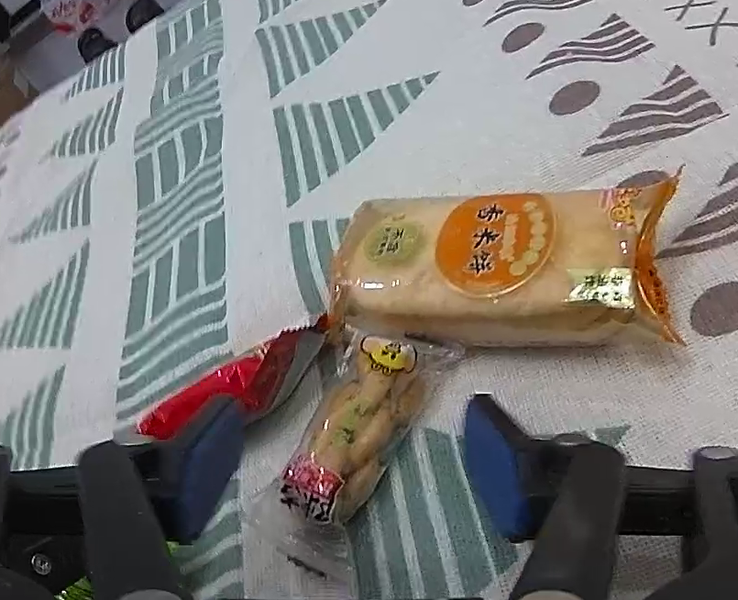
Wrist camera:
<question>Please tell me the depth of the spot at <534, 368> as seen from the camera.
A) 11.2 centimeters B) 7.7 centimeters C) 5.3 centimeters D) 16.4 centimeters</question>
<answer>D)</answer>
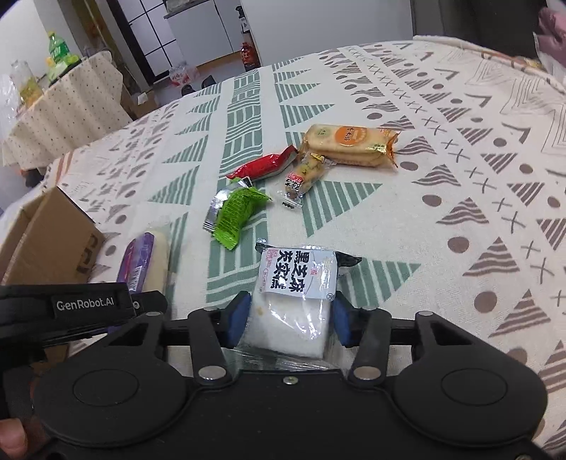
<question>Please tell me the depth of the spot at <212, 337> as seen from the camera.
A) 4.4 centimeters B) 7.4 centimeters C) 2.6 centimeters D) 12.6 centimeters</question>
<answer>B)</answer>
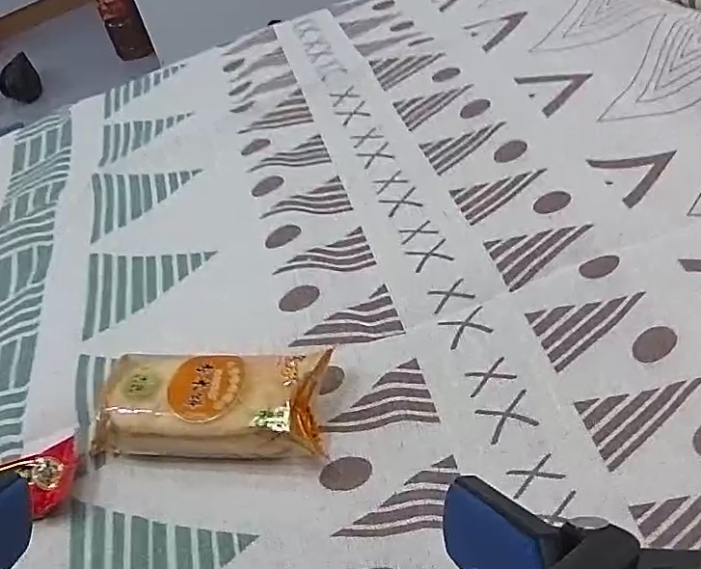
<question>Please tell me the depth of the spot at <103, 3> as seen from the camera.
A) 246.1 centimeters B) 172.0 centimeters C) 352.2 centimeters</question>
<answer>B)</answer>
